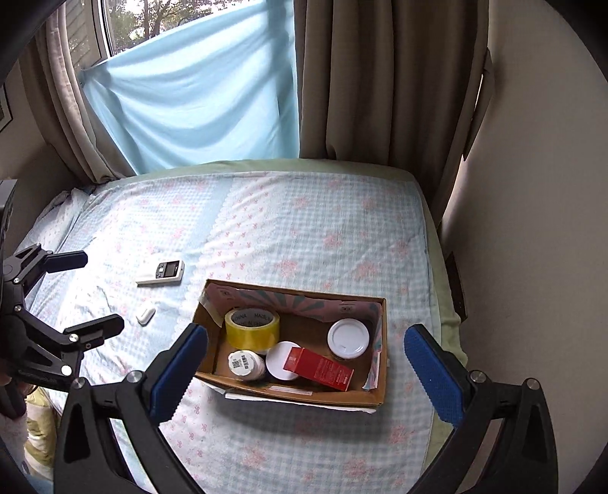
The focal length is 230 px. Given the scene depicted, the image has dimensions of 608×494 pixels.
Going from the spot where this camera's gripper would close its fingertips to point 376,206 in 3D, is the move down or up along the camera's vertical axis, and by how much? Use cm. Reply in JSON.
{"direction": "up", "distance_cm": 18.2}

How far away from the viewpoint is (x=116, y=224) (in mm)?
664

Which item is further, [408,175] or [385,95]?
[408,175]

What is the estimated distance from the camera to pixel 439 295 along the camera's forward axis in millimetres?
451

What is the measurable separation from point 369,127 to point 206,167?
603mm

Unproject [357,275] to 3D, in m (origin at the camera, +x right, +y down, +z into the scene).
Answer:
(0.112, 0.032, 0.491)

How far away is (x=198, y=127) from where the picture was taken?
0.873 metres

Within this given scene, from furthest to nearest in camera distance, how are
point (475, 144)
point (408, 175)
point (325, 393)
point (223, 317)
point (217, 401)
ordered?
1. point (408, 175)
2. point (475, 144)
3. point (223, 317)
4. point (217, 401)
5. point (325, 393)

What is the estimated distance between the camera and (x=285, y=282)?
495 mm

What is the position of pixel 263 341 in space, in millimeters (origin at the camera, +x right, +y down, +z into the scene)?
(-67, 132, 362)

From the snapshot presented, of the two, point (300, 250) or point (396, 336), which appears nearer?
point (396, 336)

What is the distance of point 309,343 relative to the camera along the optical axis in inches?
16.42

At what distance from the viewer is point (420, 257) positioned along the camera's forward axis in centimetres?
49.8

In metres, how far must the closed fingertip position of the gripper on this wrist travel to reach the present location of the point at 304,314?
0.308

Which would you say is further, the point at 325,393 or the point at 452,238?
the point at 452,238

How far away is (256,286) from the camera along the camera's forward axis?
38.3 centimetres

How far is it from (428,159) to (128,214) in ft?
3.612

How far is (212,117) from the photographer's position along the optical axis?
832 mm

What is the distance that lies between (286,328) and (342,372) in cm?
14.3

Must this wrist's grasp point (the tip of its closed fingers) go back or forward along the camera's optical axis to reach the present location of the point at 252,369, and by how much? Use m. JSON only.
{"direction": "forward", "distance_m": 0.177}

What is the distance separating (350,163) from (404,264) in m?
0.411

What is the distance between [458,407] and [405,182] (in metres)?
0.705

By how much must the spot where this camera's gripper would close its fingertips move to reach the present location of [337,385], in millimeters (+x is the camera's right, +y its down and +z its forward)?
(51, 163, 203)

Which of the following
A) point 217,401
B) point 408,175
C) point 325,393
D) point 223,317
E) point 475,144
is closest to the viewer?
point 325,393

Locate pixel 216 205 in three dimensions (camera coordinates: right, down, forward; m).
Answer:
(-0.266, -0.164, 0.652)

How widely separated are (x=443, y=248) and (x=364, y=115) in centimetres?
56.5

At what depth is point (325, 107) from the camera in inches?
24.14
